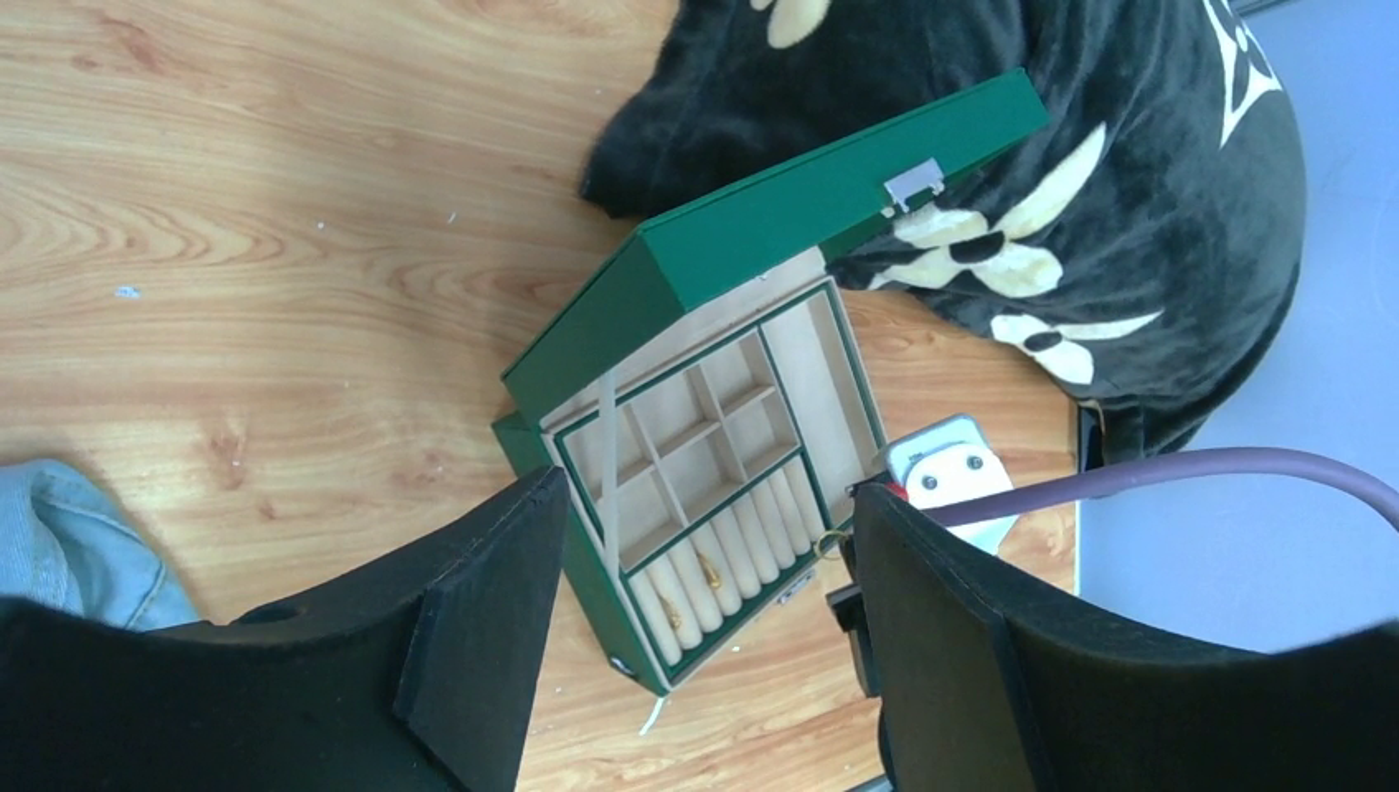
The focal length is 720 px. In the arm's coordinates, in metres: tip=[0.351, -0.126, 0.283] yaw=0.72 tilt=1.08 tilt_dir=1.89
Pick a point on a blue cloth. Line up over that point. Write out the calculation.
Blue cloth: pixel (80, 565)
Where the gripper would land: (402, 464)
Offset right in the image ≈ -0.123 m
Offset up in the image ≈ -0.041 m
Image right, in the arm's axes = (cos(yaw), sin(yaw)) = (cos(0.72), sin(0.72)) = (0.752, 0.659)
Image up, in the arm's axes = (-sin(yaw), cos(yaw)) = (-0.659, 0.752)
Move = offset right × image right + offset up × image up = -0.123 × (0.752, 0.659) + (-0.041) × (-0.659, 0.752) = (-0.065, -0.112) m
Goal = tip + move = (0.351, -0.126) + (-0.065, -0.112) = (0.286, -0.238) m
Distance to move = √((-0.065)² + (-0.112)²) = 0.129 m
Lined up to begin with (within 0.02 m)? 0.129 ≥ 0.02, so no
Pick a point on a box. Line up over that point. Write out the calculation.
Box: pixel (687, 386)
Where the gripper would land: (402, 464)
Offset right in the image ≈ 0.145 m
Offset up in the image ≈ 0.048 m
Image right, in the arm's axes = (cos(yaw), sin(yaw)) = (cos(0.72), sin(0.72)) = (0.752, 0.659)
Image up, in the arm's axes = (-sin(yaw), cos(yaw)) = (-0.659, 0.752)
Move = offset right × image right + offset up × image up = 0.145 × (0.752, 0.659) + 0.048 × (-0.659, 0.752) = (0.077, 0.132) m
Goal = tip + move = (0.351, -0.126) + (0.077, 0.132) = (0.428, 0.006) m
Distance to move = √(0.077² + 0.132²) = 0.153 m
Lined up to begin with (within 0.02 m)? 0.153 ≥ 0.02, so no
